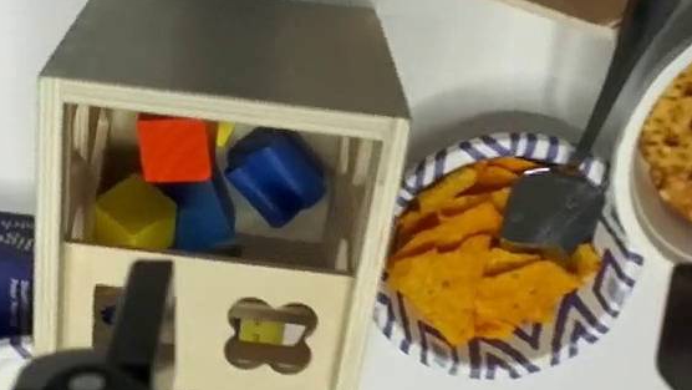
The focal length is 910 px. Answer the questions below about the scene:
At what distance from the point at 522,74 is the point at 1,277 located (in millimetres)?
287

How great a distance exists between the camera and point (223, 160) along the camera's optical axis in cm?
44.8

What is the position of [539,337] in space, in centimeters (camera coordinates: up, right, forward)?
(-7.8, 10.4, 51.6)

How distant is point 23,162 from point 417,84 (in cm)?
21.8

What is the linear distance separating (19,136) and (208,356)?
18.4cm

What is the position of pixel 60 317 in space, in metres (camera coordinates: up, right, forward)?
(-0.049, -0.114, 0.355)

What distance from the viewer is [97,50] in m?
0.34

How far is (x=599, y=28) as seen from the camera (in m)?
0.41

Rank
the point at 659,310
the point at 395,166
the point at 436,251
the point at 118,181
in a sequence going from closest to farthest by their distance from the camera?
the point at 395,166
the point at 118,181
the point at 436,251
the point at 659,310

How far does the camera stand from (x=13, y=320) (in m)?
0.46

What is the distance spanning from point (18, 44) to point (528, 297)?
302 mm

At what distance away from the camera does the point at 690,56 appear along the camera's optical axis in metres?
0.42

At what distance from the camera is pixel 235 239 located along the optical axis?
1.471ft

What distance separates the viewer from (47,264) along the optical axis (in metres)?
0.34

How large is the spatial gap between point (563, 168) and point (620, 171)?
1.38 inches

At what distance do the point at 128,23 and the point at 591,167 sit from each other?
0.773ft

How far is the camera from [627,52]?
41.1 cm

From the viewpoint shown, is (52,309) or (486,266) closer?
(52,309)

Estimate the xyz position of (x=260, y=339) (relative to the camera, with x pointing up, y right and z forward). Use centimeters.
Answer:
(-6.2, -3.7, 38.8)

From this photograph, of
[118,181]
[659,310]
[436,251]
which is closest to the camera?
[118,181]

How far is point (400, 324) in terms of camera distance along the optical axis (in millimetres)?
502

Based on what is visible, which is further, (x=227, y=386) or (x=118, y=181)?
(x=118, y=181)

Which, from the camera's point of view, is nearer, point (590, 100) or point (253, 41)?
point (253, 41)
